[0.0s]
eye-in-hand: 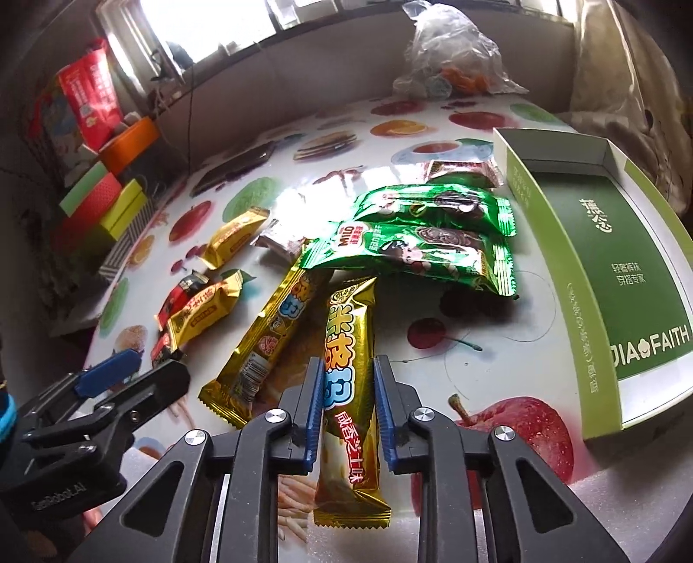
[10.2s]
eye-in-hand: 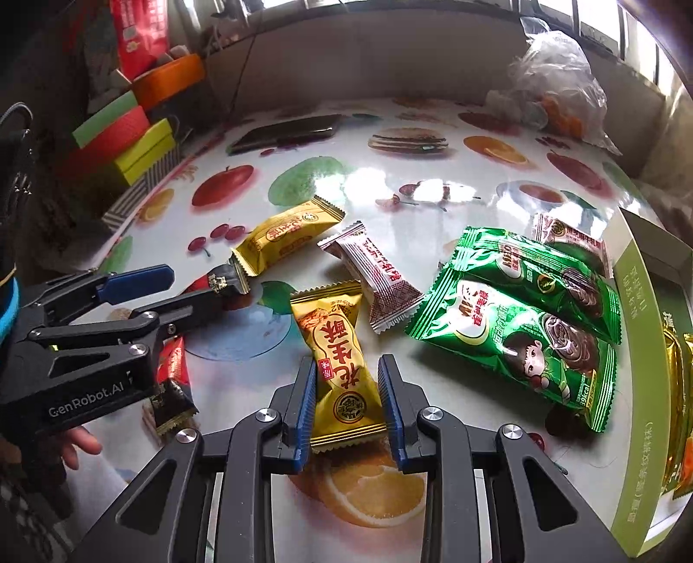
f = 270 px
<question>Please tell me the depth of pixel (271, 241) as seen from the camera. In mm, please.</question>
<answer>167 mm</answer>
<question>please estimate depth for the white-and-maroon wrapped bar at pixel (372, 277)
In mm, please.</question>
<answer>140 mm</answer>
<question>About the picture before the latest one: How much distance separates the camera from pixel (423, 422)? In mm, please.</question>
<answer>73 mm</answer>
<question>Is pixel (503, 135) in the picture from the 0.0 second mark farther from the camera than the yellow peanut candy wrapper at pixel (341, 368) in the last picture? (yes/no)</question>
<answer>yes</answer>
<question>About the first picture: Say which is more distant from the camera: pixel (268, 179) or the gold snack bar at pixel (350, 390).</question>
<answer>pixel (268, 179)</answer>
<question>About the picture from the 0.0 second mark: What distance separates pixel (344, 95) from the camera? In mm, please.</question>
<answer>458 mm</answer>
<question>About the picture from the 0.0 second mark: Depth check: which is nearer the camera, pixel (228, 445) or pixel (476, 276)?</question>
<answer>pixel (228, 445)</answer>
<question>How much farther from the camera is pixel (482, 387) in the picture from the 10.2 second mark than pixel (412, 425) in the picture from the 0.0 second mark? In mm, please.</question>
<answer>39 mm</answer>
